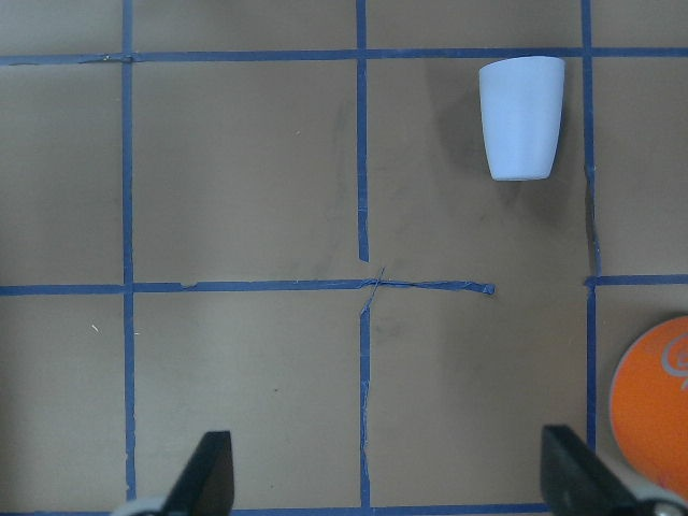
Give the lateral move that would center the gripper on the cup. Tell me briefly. Something like 14.3 cm to the right.
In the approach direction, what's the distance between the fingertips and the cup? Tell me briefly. About 31.0 cm along the axis.
